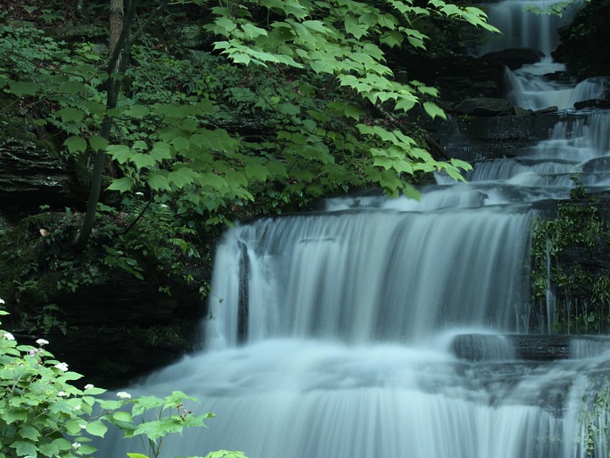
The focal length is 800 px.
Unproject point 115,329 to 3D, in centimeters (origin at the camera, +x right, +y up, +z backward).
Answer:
(-197, -106, -859)

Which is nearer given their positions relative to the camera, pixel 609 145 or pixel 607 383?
pixel 607 383

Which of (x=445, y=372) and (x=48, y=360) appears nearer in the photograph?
(x=48, y=360)

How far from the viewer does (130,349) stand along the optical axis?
8.74 meters

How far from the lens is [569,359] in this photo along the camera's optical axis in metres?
7.06

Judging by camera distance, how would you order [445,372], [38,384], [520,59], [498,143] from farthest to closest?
[520,59] → [498,143] → [445,372] → [38,384]

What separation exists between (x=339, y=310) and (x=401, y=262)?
901 millimetres

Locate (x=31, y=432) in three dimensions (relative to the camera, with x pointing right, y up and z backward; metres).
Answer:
(-1.06, -0.80, -3.22)

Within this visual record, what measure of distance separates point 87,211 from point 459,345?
3754mm

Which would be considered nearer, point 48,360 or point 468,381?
point 48,360

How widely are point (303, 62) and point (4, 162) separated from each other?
444 centimetres

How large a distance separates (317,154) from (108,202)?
4170mm

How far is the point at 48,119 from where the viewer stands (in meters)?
7.12

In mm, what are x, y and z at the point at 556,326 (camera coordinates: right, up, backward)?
(2619, -1011, -8100)

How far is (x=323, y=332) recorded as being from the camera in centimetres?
896

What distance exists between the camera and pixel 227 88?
10351mm

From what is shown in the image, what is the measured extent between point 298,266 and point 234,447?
2.90 meters

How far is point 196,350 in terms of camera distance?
9.03 metres

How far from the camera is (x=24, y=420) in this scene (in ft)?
10.7

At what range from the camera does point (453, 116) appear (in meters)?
13.9

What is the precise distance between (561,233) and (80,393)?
6.30m

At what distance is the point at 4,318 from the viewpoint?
26.6 ft

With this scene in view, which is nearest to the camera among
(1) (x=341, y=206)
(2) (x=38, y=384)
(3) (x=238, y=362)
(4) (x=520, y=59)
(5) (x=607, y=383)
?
(2) (x=38, y=384)
